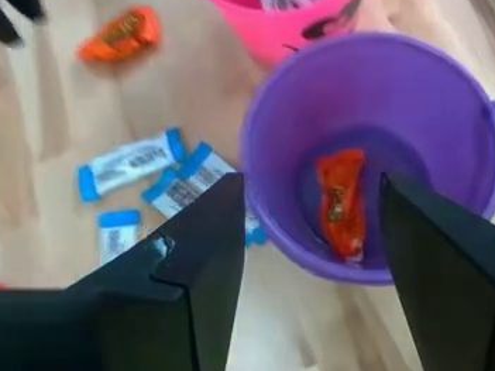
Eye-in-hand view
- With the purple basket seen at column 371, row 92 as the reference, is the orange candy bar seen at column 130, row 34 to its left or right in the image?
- left
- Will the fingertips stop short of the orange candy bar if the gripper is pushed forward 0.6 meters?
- no
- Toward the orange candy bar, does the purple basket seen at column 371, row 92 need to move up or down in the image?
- up
